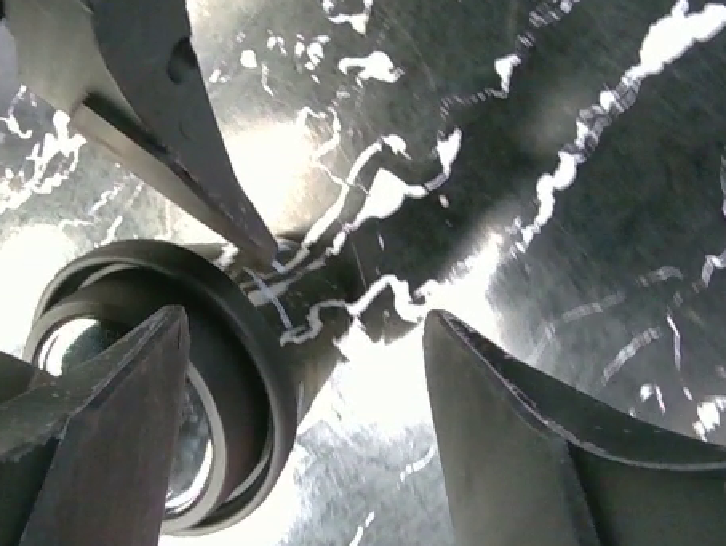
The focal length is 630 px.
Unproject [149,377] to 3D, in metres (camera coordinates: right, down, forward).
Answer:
(-0.039, 0.019, 0.112)

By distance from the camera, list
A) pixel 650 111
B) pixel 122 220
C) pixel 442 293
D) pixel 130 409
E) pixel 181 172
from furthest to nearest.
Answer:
pixel 122 220 → pixel 442 293 → pixel 650 111 → pixel 181 172 → pixel 130 409

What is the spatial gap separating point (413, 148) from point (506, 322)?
73 mm

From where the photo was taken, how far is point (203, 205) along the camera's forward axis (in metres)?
0.135

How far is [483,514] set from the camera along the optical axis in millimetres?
103

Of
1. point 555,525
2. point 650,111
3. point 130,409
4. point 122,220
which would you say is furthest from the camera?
point 122,220

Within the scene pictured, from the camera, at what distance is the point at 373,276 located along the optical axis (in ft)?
0.827

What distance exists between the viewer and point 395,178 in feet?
0.792

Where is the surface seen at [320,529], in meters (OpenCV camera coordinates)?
(-0.019, 0.114, 0.284)

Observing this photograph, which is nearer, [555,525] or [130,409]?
[555,525]

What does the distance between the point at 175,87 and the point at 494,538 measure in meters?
0.089

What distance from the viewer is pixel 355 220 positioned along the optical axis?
0.820 ft

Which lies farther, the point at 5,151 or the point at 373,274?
the point at 5,151

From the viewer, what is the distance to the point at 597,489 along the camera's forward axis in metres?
0.064

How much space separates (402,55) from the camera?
231 millimetres

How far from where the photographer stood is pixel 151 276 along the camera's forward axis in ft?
0.537

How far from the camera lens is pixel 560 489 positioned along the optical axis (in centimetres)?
7.2

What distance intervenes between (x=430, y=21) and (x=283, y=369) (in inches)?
5.47

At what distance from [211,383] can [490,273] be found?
0.400ft

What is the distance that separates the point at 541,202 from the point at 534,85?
0.041 m

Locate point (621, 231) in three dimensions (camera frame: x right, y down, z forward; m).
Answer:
(0.087, -0.014, 0.219)

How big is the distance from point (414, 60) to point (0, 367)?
17.0cm

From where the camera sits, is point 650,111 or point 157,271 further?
point 650,111
